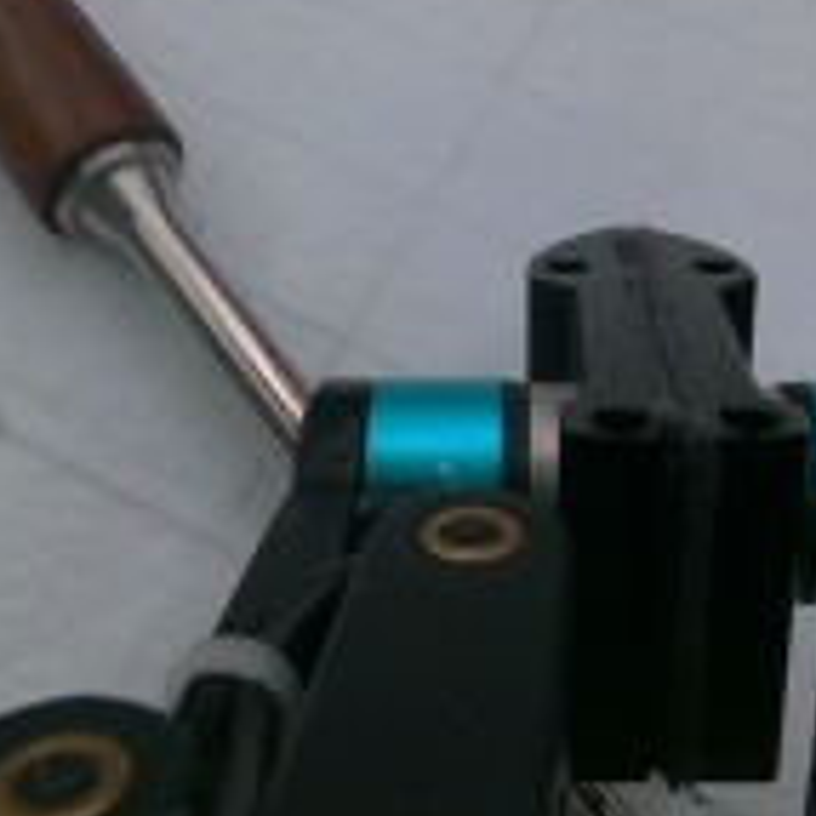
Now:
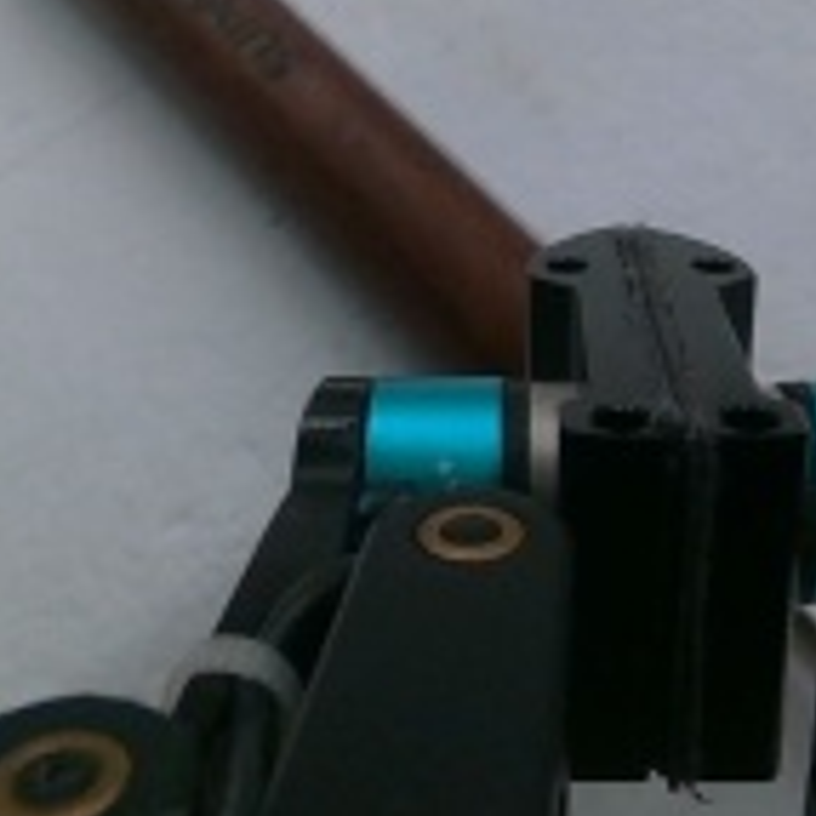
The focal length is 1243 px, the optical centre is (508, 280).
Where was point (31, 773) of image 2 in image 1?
on the gripper
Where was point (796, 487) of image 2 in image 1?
on the gripper
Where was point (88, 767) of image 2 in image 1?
on the gripper
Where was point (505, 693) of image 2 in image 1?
on the gripper
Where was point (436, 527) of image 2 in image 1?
on the gripper
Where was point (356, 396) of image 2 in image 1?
on the gripper
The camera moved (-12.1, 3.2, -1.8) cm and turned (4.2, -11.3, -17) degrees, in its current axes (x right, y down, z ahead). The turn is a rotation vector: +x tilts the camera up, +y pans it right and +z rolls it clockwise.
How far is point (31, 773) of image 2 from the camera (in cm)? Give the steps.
Same point in image 1: it moves with the camera, so can't triangulate
Depth ≈ 5.5 cm
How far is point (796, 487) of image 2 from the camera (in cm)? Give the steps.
Same point in image 1: it moves with the camera, so can't triangulate
Depth ≈ 7.3 cm
